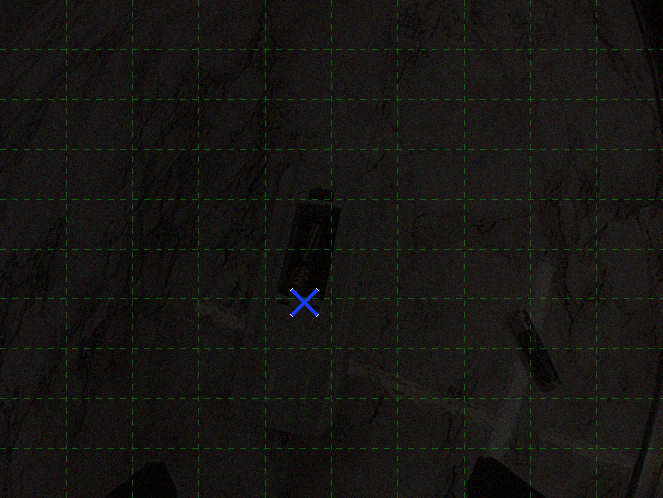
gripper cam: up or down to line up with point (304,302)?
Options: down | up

up

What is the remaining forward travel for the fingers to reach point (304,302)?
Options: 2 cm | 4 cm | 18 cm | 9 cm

9 cm

